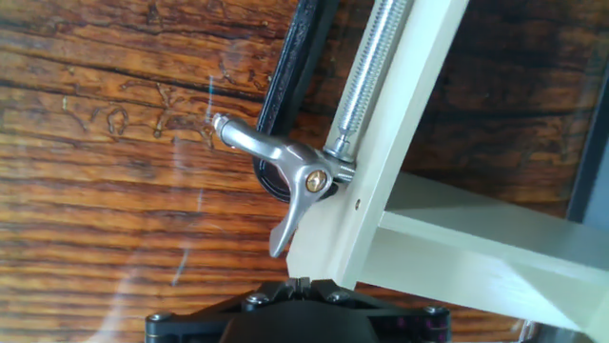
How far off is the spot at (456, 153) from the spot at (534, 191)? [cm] Approximately 11 centimeters.
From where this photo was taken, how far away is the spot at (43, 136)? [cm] Approximately 41 centimeters.
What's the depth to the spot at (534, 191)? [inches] Approximately 19 inches.
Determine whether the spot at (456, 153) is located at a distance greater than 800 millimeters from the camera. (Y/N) N.
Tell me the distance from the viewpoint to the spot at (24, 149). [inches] Approximately 16 inches.
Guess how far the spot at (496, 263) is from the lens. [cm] Approximately 50 centimeters.
